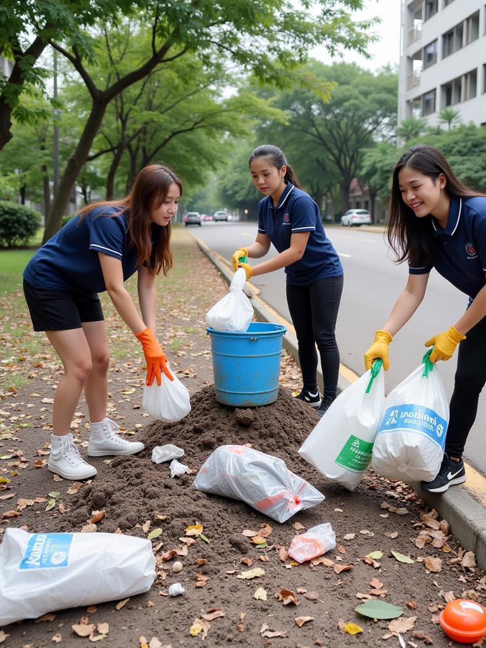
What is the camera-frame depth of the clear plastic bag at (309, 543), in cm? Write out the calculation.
Edge pixels: (288, 555), (335, 532)
Real size across the line of sight ≈ 22.4 cm
Size in pixels = sqrt((335 - 288)^2 + (555 - 532)^2) = 52 px
Focal length ≈ 650 px
Distance from the camera = focal length * real size / size in pixels = 650 * 22.4 / 52 = 280.0 cm
